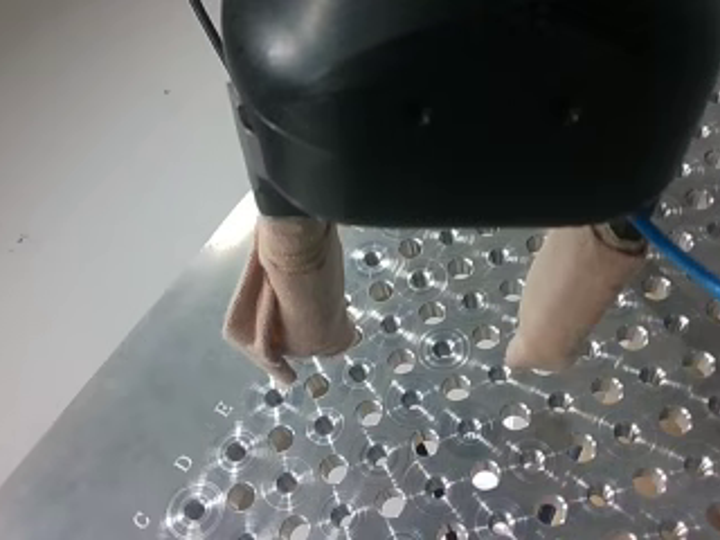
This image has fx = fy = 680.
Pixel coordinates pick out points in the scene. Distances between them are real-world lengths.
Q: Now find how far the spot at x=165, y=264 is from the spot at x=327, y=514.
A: 1008 millimetres
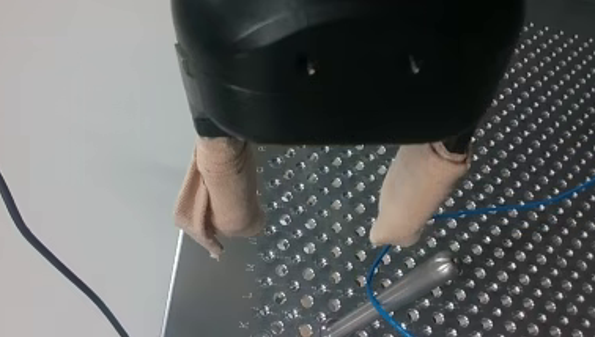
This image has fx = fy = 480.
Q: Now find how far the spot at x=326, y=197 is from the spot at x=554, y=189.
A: 226 millimetres
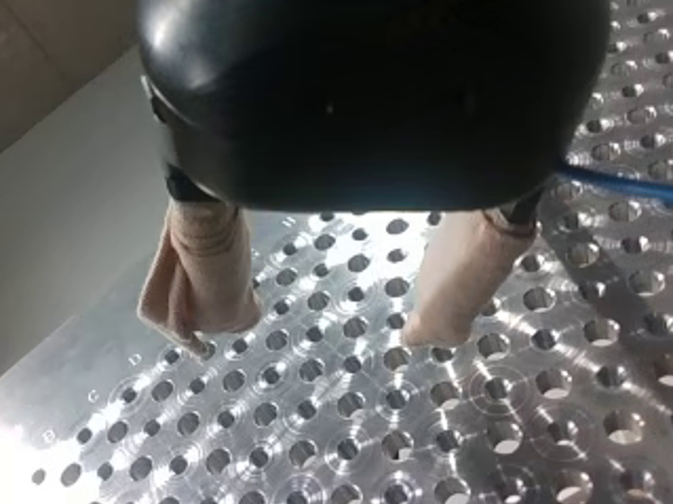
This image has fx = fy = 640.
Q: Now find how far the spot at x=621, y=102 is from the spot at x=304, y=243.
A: 122 millimetres
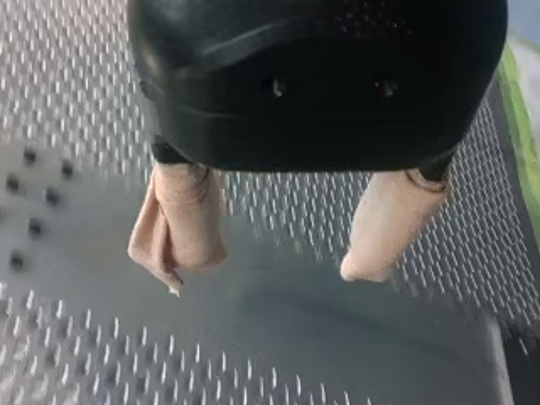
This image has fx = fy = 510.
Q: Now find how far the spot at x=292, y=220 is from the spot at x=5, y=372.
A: 270 millimetres
